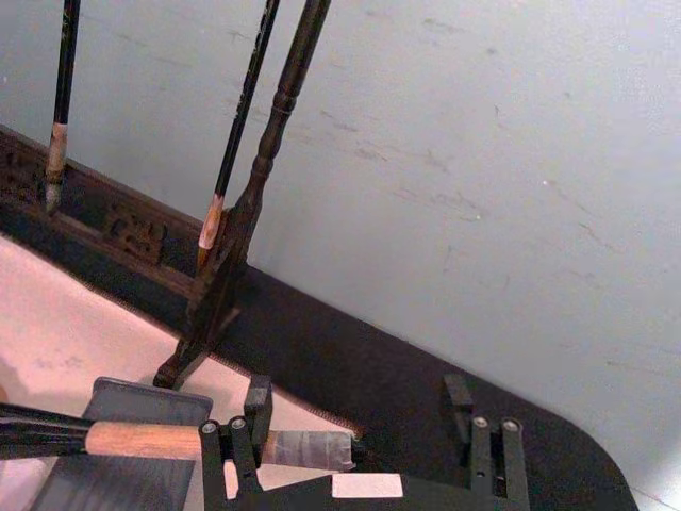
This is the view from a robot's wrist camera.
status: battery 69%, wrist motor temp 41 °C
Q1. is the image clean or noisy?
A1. It's a bit noisy and grainy, though the main objects are still easy to make out.

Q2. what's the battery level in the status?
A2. 69%

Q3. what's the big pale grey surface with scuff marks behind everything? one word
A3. Wall

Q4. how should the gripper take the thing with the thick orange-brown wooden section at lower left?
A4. Grip it gently around the wooden section, and keep clear of the dark stand next to it.

Q5. depth of the brush at (143, 441)
Reply in plain English.
A5. Seen from the camera, the brush at (143, 441) lies at a depth of 17.5 cm.

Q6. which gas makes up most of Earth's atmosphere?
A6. Nitrogen

Q7. What's the distance from my viewpoint to point (625, 345)? Reply in plain English.
A7. The estimated depth of point (625, 345) from the camera is 40.0 cm.

